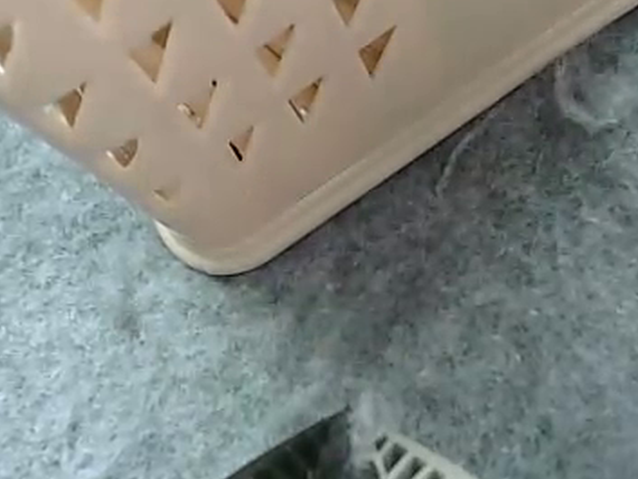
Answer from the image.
camera depth of point (445, 391) (cm): 15.7
depth offset point (226, 291) relative to the basket at pixel (257, 35) (cm): 4.8
point (416, 214) depth (cm): 17.4
distance from point (445, 391) to the basket at pixel (257, 35) (cm): 7.4
sensor-to-point (85, 416) distance (cm): 18.3
distance from camera to point (626, 221) (cm): 15.7
